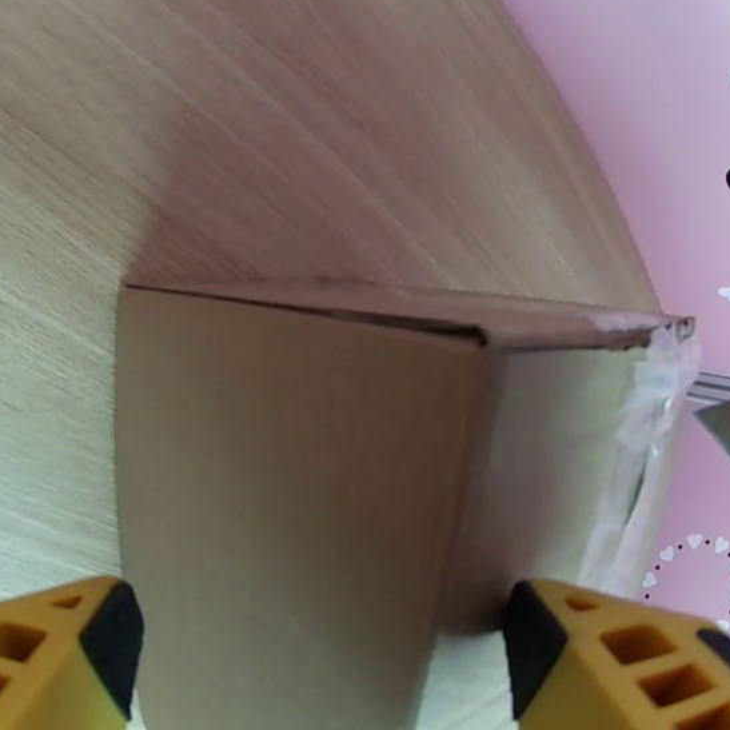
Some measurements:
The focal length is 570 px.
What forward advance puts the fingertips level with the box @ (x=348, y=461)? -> Approximately 0.021 meters
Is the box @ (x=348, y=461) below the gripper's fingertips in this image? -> No
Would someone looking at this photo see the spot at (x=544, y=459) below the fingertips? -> No
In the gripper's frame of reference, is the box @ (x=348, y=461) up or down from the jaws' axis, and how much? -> 0.017 meters up
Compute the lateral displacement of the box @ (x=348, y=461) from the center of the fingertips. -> 0.004 meters to the right
